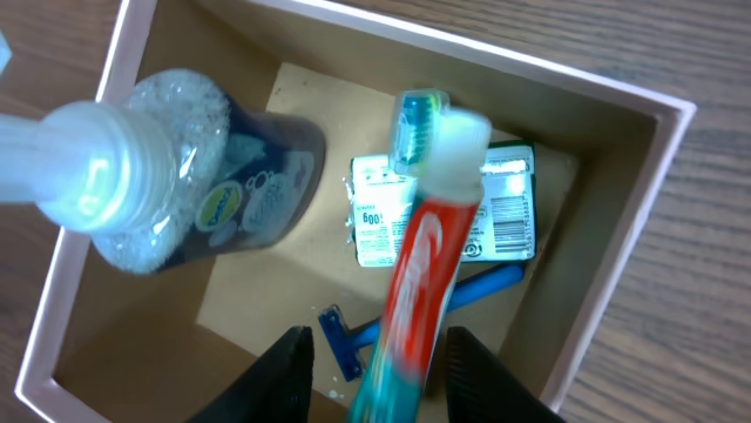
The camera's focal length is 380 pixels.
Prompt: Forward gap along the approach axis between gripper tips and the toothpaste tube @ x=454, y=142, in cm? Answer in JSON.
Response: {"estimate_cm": 6}

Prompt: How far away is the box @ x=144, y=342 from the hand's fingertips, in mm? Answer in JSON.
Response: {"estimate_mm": 172}

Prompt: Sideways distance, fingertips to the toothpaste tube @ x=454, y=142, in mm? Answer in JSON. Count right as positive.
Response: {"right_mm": 29}

